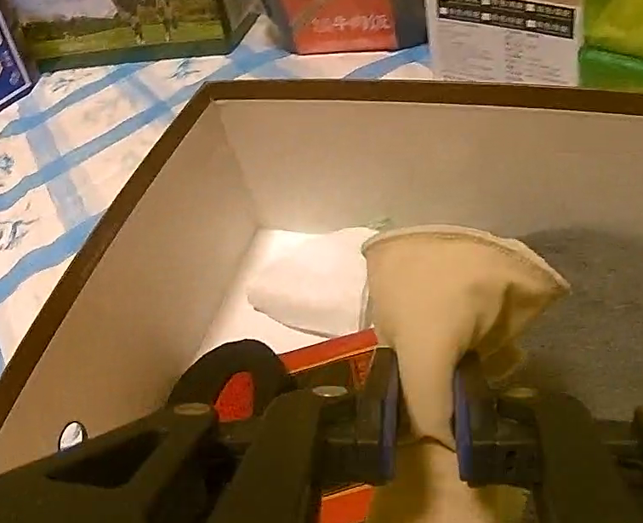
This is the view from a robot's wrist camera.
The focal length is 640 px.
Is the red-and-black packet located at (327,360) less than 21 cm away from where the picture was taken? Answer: No.
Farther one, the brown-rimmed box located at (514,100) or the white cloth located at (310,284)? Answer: white cloth
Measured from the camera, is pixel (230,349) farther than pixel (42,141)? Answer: No.
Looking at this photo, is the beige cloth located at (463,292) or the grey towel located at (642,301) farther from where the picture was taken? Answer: grey towel
